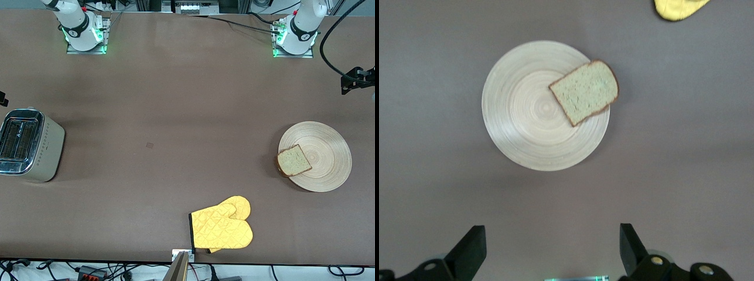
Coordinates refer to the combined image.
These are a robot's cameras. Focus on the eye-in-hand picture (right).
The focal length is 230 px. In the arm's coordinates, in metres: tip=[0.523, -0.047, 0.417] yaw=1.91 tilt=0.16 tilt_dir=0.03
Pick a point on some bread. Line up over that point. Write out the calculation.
Bread: pixel (585, 92)
Where the gripper would land: (572, 129)
Error right in the image ≈ 0.033 m
Error up in the image ≈ 0.089 m
Image right, in the arm's axes = (cos(yaw), sin(yaw)) = (cos(1.91), sin(1.91)) = (-0.333, 0.943)
Image up, in the arm's axes = (-sin(yaw), cos(yaw)) = (-0.943, -0.333)
Move = error right × image right + error up × image up = 0.033 × (-0.333, 0.943) + 0.089 × (-0.943, -0.333) = (-0.095, 0.001) m
Goal = tip + move = (0.523, -0.047) + (-0.095, 0.001) = (0.428, -0.046) m
Length of the move = √((-0.095)² + 0.001²) = 0.095 m
Lined up already (within 0.02 m)? 0.095 ≥ 0.02, so no
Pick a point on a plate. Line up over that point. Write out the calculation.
Plate: pixel (525, 123)
Where the gripper would land: (572, 129)
Error right in the image ≈ -0.115 m
Error up in the image ≈ 0.015 m
Image right, in the arm's axes = (cos(yaw), sin(yaw)) = (cos(1.91), sin(1.91)) = (-0.333, 0.943)
Image up, in the arm's axes = (-sin(yaw), cos(yaw)) = (-0.943, -0.333)
Move = error right × image right + error up × image up = -0.115 × (-0.333, 0.943) + 0.015 × (-0.943, -0.333) = (0.024, -0.113) m
Goal = tip + move = (0.523, -0.047) + (0.024, -0.113) = (0.547, -0.160) m
Length of the move = √(0.024² + (-0.113)²) = 0.116 m
Lined up already (within 0.02 m)? 0.116 ≥ 0.02, so no
